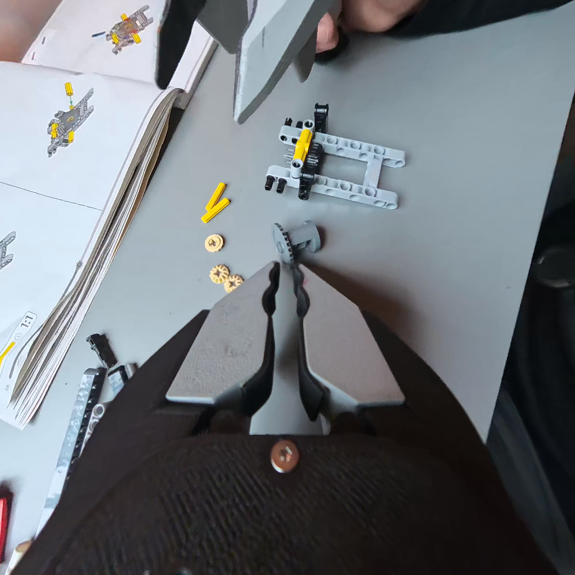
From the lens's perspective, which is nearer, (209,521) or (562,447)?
(209,521)

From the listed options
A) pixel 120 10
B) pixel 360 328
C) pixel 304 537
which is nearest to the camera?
pixel 304 537

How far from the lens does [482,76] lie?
17.5cm

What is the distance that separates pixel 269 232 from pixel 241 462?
13.7cm

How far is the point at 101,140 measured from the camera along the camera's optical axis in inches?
7.44

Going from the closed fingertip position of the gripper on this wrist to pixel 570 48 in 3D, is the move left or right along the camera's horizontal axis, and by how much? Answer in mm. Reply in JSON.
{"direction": "right", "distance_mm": 202}

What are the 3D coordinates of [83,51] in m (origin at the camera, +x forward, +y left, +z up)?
(0.230, 0.195, 0.225)

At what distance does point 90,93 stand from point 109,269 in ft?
0.52

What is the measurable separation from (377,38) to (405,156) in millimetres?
116

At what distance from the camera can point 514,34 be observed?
0.594ft

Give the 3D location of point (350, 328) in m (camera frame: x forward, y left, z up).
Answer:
(0.087, -0.023, -0.015)

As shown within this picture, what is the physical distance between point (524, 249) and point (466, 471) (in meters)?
0.15

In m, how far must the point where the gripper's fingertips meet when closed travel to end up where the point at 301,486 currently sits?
0.12

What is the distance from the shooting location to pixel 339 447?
0.05 metres

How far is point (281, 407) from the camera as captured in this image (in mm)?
137

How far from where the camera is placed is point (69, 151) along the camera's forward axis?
0.637 feet

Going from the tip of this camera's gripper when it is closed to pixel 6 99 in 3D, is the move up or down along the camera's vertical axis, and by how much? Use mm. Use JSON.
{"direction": "up", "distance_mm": 150}

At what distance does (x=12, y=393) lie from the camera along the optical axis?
5.85 inches

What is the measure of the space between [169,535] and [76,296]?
0.18 meters

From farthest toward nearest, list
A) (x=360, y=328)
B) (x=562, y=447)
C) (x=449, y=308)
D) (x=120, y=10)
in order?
(x=120, y=10)
(x=562, y=447)
(x=449, y=308)
(x=360, y=328)

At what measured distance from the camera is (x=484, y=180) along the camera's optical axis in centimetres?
15.6

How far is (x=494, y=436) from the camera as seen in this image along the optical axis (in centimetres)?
21.0

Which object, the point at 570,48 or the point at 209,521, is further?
the point at 570,48

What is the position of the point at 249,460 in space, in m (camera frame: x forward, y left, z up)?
(0.049, 0.008, -0.035)

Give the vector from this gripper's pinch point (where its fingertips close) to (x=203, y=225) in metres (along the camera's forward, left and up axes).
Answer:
(0.020, 0.060, 0.029)
